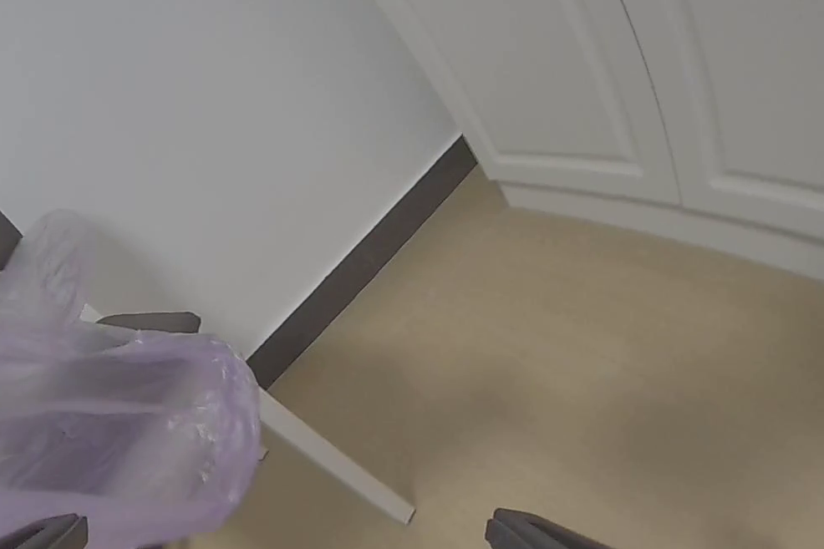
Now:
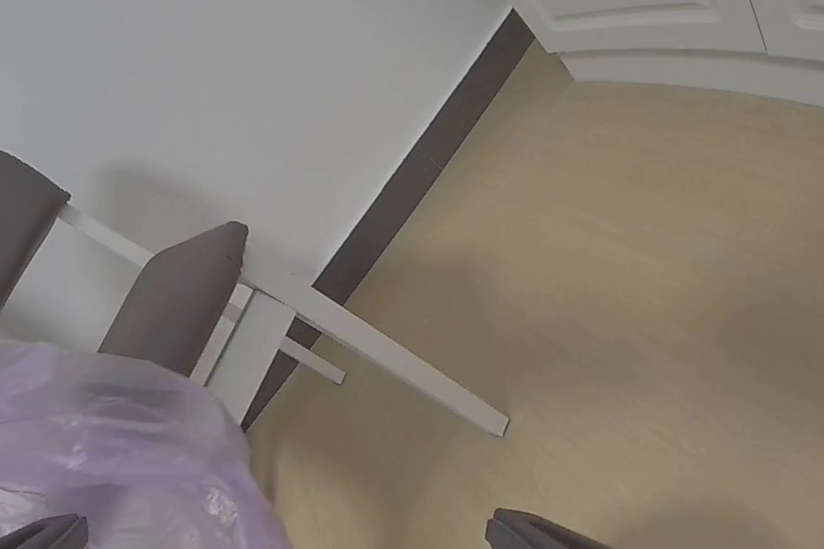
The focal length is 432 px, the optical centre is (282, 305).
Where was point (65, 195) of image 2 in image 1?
[20, 237]
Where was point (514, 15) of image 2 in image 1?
[462, 141]
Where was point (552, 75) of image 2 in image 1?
[489, 200]
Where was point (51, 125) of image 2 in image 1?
[23, 171]
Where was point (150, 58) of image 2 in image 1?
[128, 126]
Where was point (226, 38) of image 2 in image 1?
[202, 122]
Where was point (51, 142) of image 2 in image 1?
[20, 187]
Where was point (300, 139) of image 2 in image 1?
[253, 226]
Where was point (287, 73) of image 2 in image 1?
[252, 163]
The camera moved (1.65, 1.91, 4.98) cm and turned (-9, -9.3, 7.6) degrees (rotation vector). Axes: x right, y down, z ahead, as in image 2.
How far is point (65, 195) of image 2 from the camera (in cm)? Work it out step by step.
Match in image 1: (20, 237)
Lens distortion: too large to triangulate
Estimated depth: about 60.0 cm
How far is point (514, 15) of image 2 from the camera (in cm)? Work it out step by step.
Match in image 1: (462, 141)
Lens distortion: too large to triangulate
Estimated depth: about 79.0 cm
